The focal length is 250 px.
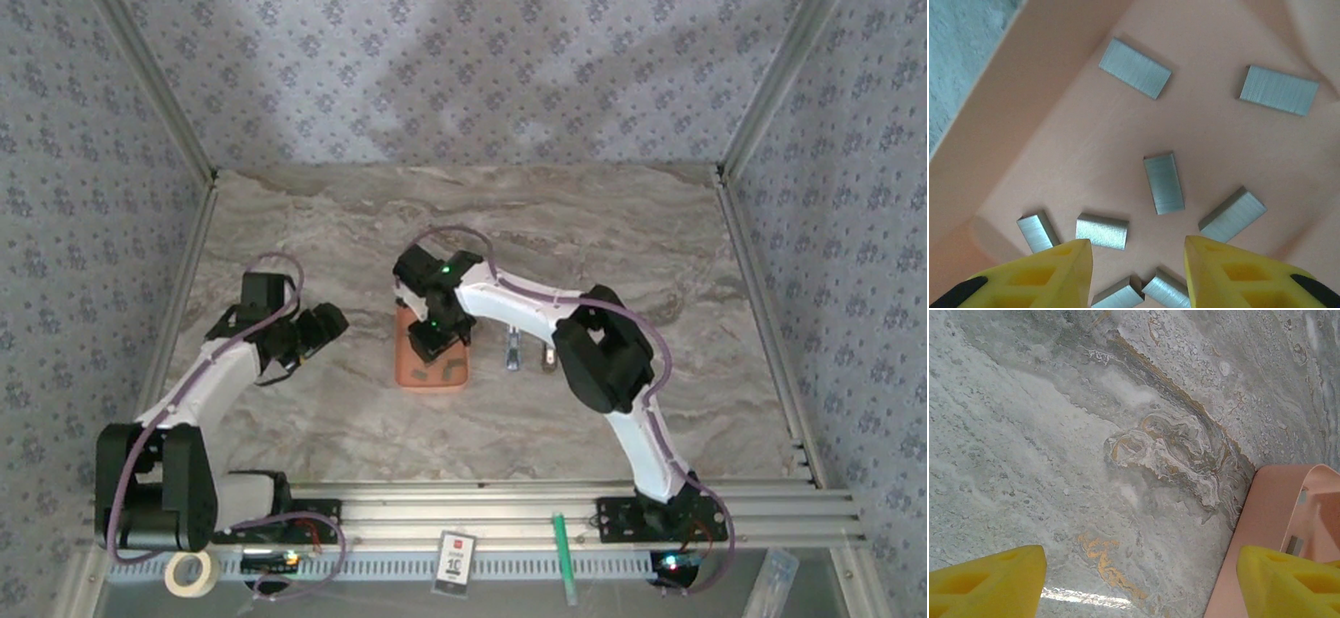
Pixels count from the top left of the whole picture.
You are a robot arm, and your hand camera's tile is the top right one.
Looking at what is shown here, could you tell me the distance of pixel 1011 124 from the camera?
0.307ft

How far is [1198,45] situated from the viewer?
9.5cm

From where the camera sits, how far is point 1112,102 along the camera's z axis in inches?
4.10

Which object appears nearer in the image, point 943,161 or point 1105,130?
point 943,161

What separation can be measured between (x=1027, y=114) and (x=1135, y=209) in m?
0.062

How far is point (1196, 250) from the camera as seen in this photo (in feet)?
0.253

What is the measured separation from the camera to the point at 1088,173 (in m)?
0.114

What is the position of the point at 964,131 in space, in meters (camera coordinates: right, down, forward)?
(-0.052, -0.007, 0.075)

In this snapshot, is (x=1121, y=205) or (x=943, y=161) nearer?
(x=943, y=161)

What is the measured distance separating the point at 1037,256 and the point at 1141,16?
9.2 centimetres

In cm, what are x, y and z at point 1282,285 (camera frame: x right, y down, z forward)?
(3.5, 3.1, 5.9)

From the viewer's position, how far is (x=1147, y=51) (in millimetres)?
98

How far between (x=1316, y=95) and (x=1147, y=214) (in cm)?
8.4

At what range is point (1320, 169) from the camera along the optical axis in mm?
101

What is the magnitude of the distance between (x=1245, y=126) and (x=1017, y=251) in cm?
12.7

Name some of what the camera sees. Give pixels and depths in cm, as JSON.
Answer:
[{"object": "tray", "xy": [1045, 115], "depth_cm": 10.9}, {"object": "staples", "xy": [1164, 183], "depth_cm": 10.7}]

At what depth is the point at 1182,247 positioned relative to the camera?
0.118 m
